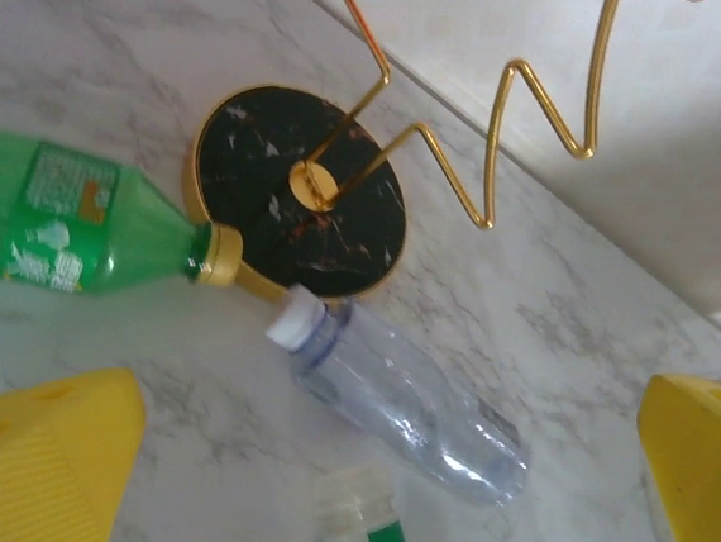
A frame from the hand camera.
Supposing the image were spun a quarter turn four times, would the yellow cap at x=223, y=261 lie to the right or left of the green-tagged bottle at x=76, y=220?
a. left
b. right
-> b
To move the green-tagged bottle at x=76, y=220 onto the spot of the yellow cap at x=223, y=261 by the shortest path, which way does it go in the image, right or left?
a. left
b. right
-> b
